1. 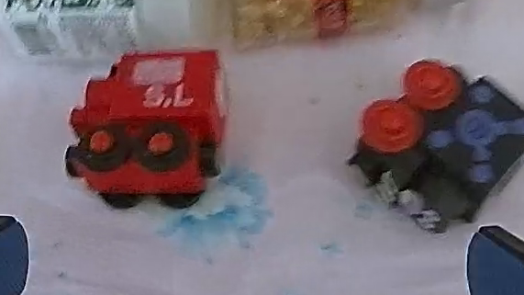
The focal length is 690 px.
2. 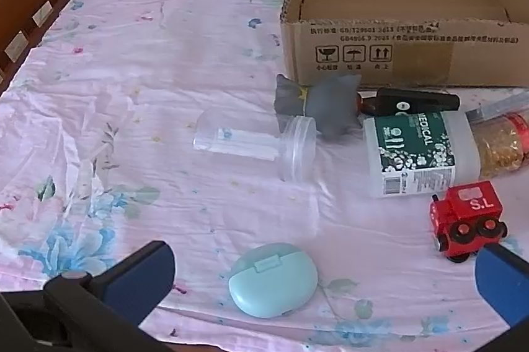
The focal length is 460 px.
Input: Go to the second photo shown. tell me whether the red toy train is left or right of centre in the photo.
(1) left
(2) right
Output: 2
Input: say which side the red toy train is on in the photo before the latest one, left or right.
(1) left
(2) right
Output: 1
